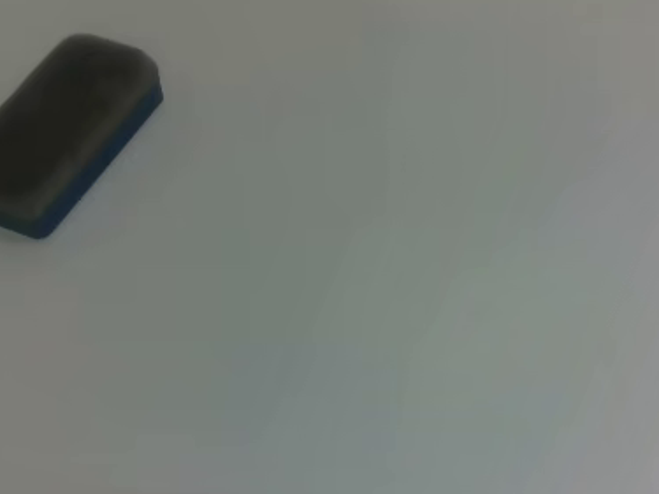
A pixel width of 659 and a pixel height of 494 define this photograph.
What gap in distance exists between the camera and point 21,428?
1.403 ft

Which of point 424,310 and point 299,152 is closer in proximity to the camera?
point 424,310

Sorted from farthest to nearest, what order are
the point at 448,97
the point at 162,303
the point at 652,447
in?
the point at 448,97
the point at 162,303
the point at 652,447

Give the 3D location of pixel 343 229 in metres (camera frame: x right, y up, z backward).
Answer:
(0.006, 0.008, -0.480)

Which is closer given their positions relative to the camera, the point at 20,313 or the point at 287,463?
the point at 287,463

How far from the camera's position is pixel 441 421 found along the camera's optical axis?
0.41m

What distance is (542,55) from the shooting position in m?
0.54

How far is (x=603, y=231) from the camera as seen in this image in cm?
46.8

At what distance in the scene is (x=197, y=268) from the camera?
1.550 feet

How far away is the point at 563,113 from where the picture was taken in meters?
0.52

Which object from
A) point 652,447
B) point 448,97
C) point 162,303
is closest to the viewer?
point 652,447

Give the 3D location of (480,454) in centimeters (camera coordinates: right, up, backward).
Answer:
(5.8, -7.9, -40.4)

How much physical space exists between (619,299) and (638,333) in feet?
0.06

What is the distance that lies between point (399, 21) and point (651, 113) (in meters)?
0.14

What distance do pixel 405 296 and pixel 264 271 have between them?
0.205 feet

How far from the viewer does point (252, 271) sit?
0.47 meters

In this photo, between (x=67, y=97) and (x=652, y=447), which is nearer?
(x=652, y=447)

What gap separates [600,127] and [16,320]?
0.28 meters

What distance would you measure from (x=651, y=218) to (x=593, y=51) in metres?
0.11

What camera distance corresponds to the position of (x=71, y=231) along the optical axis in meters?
0.49

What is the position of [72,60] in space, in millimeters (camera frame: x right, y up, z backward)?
(-123, 89, -536)

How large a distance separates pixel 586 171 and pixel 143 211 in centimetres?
20.2

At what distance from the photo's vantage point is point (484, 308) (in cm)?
44.7
